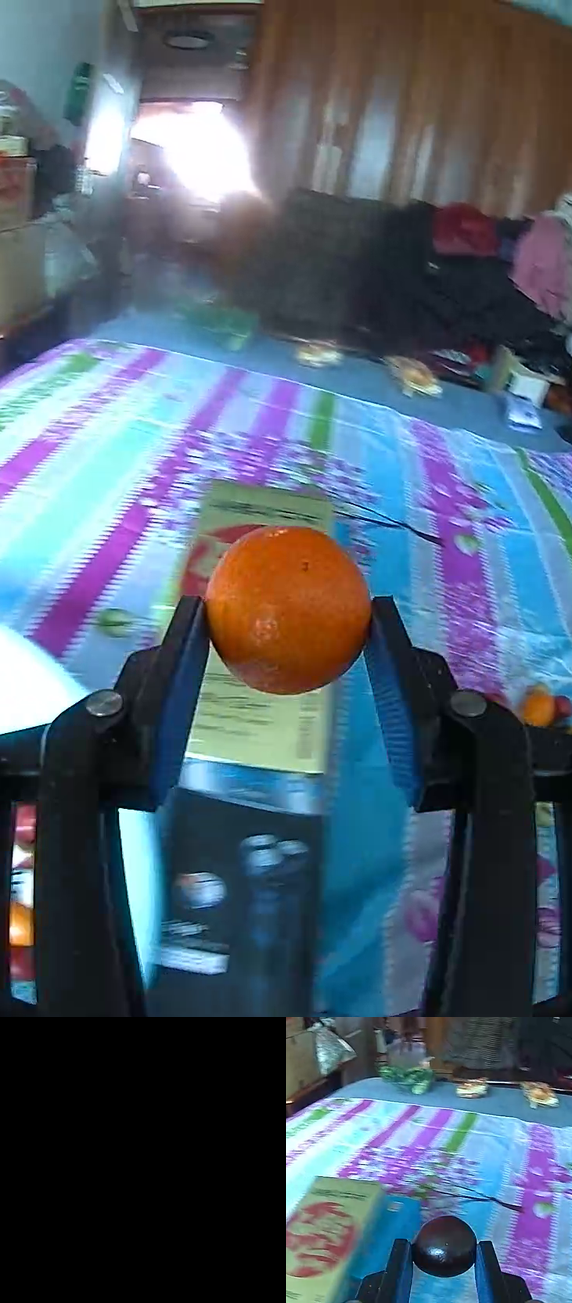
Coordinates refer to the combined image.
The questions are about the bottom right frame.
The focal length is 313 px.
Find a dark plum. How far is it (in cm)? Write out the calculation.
Location: (446, 1246)
Edge pixels: (412, 1246), (476, 1246)
Span in pixels = 476 - 412 = 64 px
Actual span ≈ 2.5 cm
Depth = focal length * actual span / span in pixels = 313 * 2.5 / 64 = 12.2 cm
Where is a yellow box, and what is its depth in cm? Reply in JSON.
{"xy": [318, 1254], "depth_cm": 33.4}
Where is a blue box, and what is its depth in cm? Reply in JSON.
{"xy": [399, 1214], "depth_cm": 45.4}
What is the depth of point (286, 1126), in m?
0.93
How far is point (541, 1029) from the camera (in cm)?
136.9
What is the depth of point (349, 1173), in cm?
69.2
